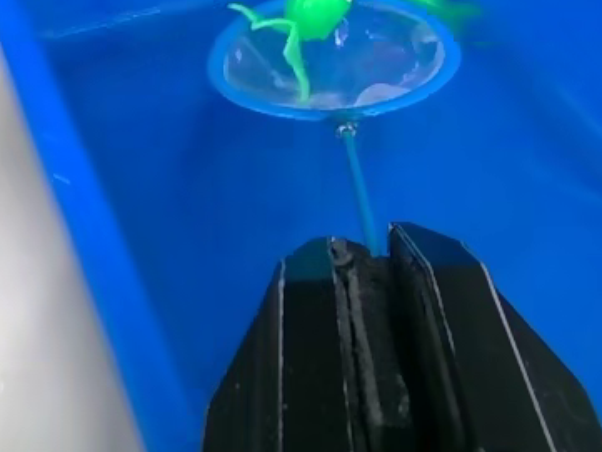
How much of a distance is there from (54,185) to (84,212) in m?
0.011

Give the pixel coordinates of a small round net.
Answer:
[332, 55]

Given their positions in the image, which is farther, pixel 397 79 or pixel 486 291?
pixel 397 79

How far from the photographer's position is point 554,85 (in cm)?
23.2

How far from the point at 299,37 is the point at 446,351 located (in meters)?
0.152

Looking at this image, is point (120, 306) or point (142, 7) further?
point (142, 7)

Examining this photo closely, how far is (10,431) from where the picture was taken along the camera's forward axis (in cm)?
18.4

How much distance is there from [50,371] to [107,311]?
0.081 m

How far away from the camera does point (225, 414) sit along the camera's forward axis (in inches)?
2.38

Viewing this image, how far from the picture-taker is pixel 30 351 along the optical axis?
0.198 m

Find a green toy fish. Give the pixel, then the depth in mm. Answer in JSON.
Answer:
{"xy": [317, 4], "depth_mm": 207}

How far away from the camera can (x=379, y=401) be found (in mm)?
62

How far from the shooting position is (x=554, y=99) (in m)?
0.232

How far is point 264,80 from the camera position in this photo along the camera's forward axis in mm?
190

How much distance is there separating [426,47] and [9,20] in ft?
0.388

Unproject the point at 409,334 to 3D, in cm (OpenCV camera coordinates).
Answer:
(1.2, 1.2, 7.0)

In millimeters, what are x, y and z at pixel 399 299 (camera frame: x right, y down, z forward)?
(11, 8, 75)

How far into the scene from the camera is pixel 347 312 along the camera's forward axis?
0.227 feet

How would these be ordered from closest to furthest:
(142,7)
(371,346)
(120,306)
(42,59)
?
(371,346), (120,306), (42,59), (142,7)
